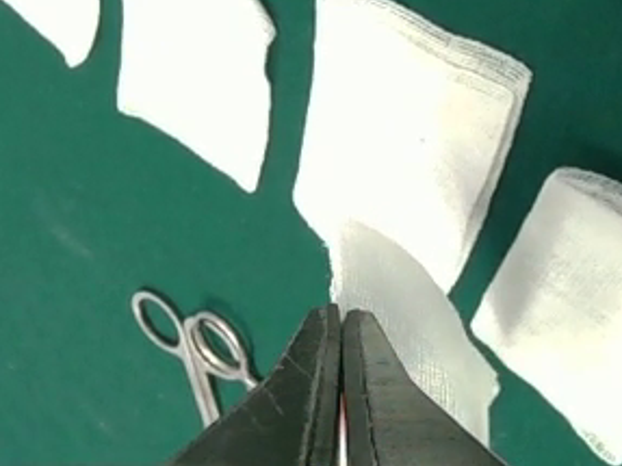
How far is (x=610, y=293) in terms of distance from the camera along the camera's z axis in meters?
0.180

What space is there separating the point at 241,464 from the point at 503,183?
0.116m

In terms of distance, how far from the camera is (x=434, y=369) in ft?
0.569

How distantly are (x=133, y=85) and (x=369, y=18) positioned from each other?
0.093 m

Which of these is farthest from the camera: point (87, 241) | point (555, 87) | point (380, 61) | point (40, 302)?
point (40, 302)

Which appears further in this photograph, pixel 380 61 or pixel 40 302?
pixel 40 302

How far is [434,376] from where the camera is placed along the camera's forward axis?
0.568 feet

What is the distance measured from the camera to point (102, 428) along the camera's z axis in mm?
435

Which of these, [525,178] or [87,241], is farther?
[87,241]

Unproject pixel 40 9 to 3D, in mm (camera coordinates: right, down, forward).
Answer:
(-81, -67, 257)

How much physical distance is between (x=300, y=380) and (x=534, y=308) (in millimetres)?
104

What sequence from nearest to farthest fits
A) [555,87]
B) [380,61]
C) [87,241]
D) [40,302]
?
[555,87]
[380,61]
[87,241]
[40,302]

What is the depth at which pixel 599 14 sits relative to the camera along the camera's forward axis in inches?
5.84

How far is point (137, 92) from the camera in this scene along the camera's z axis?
248 millimetres

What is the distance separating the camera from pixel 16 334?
0.437 meters

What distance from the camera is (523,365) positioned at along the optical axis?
21.0 centimetres

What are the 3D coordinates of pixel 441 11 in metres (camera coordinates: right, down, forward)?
(0.026, -0.044, 0.169)

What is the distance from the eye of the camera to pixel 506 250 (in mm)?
194

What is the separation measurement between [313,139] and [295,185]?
1.9cm

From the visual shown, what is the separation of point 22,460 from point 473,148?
481 mm

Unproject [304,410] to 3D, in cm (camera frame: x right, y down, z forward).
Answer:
(-0.1, 2.0, 9.9)

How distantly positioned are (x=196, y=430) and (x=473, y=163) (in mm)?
221
